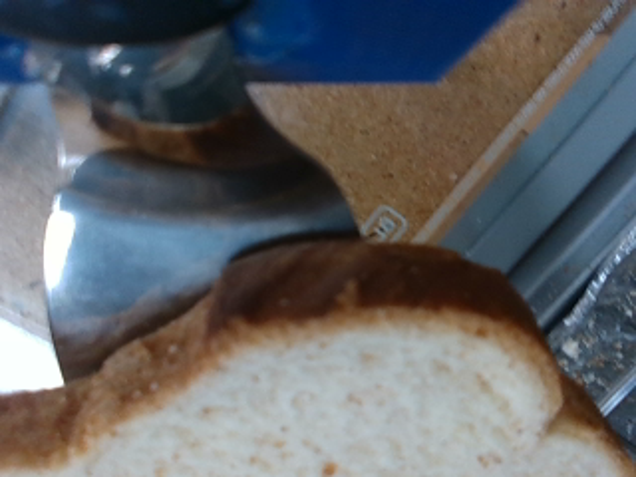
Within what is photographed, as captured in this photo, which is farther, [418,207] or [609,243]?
[418,207]

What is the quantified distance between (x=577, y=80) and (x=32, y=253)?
217 mm

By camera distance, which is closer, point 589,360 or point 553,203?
point 553,203

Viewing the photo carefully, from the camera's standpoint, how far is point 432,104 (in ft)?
0.790

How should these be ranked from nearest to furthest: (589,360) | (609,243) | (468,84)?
(609,243), (589,360), (468,84)

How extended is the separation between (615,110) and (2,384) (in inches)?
10.55

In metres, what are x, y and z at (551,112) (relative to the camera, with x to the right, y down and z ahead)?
(0.066, -0.036, 0.179)

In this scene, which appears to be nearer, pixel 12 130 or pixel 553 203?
pixel 553 203

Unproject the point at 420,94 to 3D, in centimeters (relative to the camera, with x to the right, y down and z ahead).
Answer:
(3.7, -5.6, 24.0)

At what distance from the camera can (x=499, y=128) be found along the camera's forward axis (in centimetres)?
24.5

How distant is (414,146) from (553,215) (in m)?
0.078

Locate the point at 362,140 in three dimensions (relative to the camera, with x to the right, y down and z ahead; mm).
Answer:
(14, -39, 245)

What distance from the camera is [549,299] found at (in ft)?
0.588

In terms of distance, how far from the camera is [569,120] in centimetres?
17.8

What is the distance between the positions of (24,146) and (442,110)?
16.5 centimetres

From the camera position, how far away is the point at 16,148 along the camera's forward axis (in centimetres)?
24.1

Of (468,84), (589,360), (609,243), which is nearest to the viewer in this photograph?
(609,243)

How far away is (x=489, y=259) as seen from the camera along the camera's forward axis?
0.625ft

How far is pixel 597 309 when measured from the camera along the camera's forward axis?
197 mm

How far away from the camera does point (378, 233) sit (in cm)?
25.8

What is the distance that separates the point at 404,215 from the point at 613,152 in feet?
0.310

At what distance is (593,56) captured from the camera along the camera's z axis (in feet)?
0.573

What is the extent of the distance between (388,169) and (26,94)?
14.3 cm
